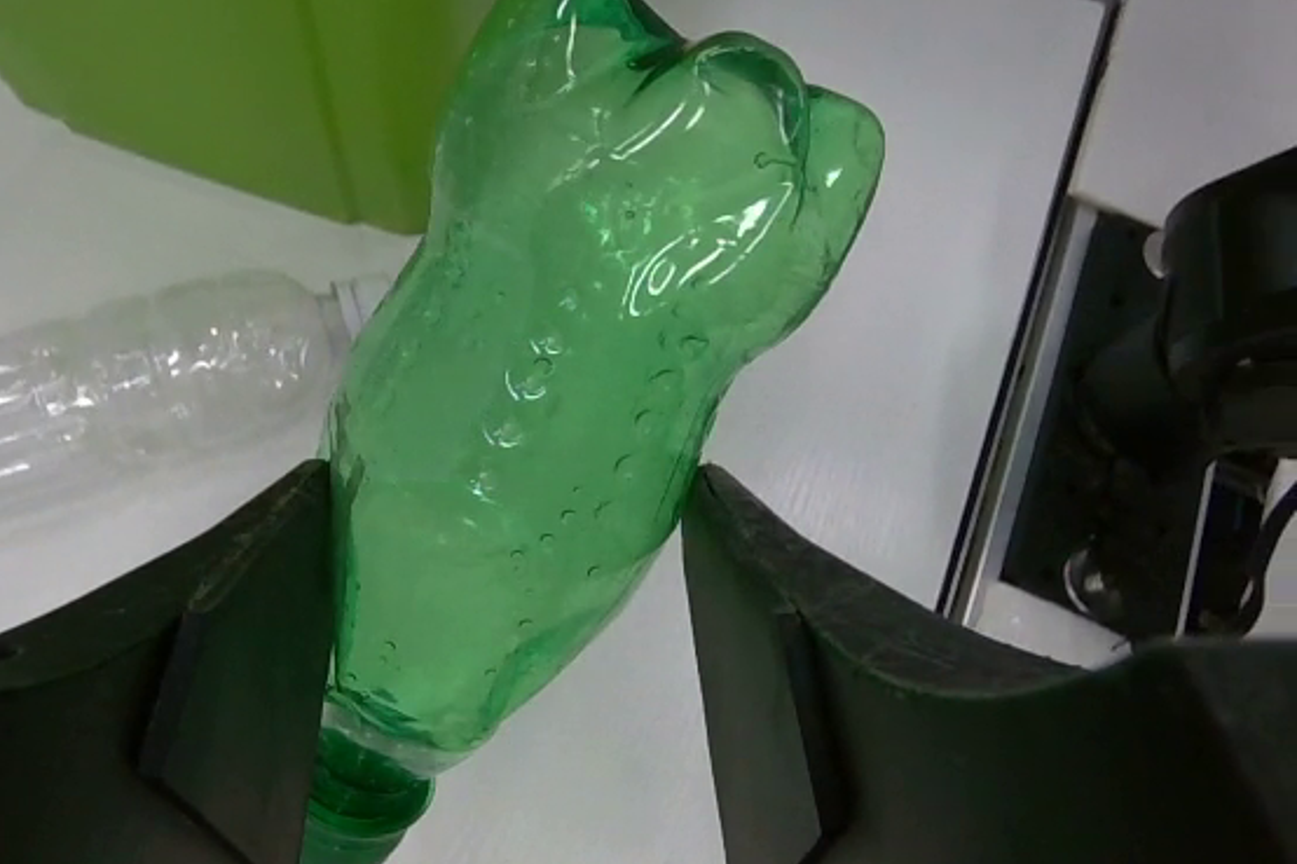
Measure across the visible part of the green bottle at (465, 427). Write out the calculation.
Physical size ≈ 5.5 cm
Opposite edges: (345, 372), (674, 523)
Size in the image = √((674 − 345)² + (523 − 372)²) = 362 px
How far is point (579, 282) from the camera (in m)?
0.123
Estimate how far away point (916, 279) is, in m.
0.435
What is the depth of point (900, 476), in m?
0.397
